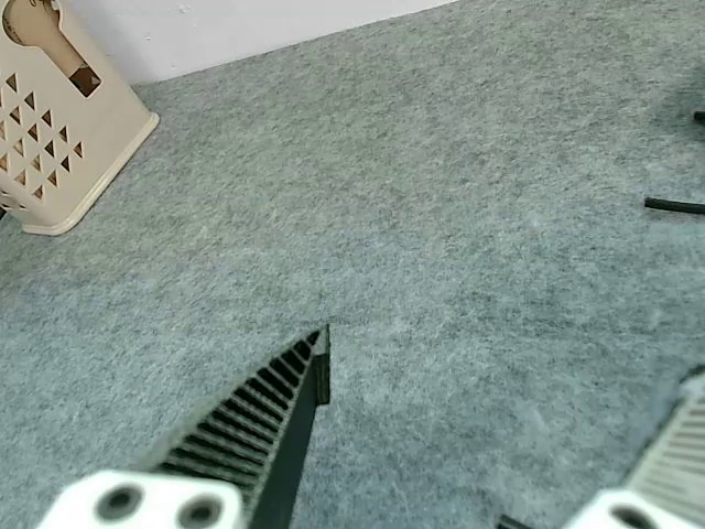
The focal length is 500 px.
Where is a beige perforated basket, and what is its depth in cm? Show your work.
Location: (67, 138)
Edges: (79, 27), (79, 219)
Size in the image = 219 - 27 = 192 px
Real size: about 14.4 cm
Distance = focal length * real size / size in the image = 500 * 14.4 / 192 = 37.5 cm
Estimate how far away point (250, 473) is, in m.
0.085
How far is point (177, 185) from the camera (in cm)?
36.2
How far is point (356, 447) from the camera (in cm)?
19.0
